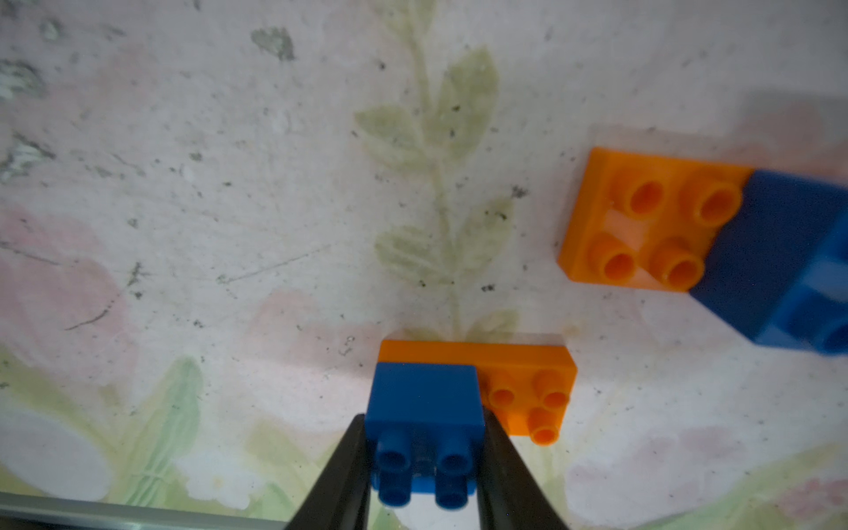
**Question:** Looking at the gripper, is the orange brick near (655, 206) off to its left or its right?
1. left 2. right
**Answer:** 2

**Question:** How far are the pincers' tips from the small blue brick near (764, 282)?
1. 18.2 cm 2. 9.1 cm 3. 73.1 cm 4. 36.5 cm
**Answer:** 2

